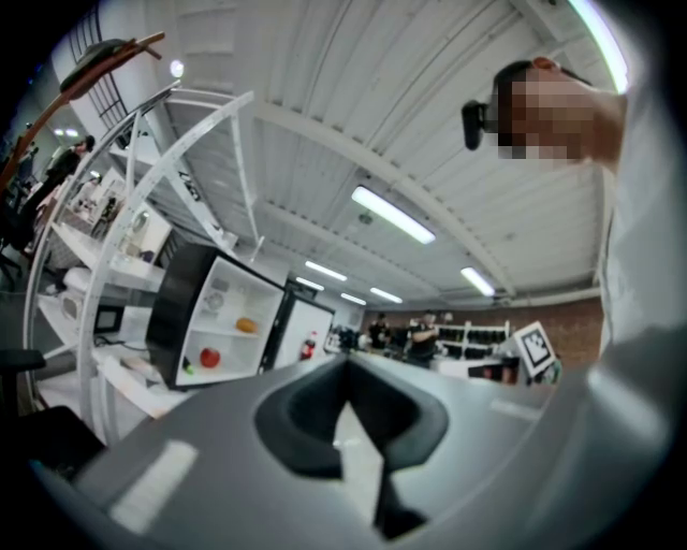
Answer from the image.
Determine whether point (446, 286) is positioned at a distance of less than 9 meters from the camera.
yes

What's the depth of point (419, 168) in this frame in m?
1.5 meters

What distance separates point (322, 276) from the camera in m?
5.1 meters

